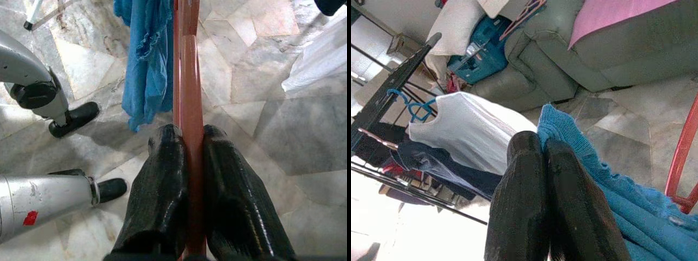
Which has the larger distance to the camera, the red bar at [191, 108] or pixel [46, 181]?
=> pixel [46, 181]
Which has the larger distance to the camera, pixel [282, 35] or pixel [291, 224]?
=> pixel [282, 35]
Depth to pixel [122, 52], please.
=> 33 in
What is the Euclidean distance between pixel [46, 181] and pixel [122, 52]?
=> 26 in
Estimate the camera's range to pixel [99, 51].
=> 33 in
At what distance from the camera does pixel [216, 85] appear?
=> 33 in
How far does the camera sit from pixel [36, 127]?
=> 30 in
